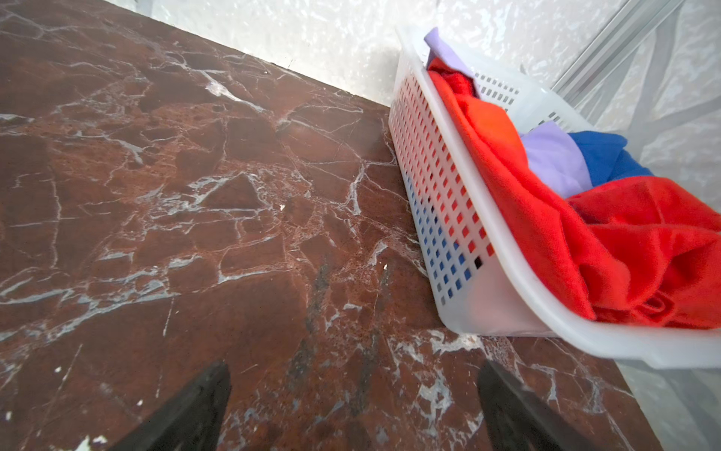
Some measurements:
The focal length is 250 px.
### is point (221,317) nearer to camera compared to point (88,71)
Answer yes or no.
Yes

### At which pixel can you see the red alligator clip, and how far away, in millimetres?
I don't see the red alligator clip anywhere in the frame.

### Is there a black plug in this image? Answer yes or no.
No

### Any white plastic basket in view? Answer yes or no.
Yes

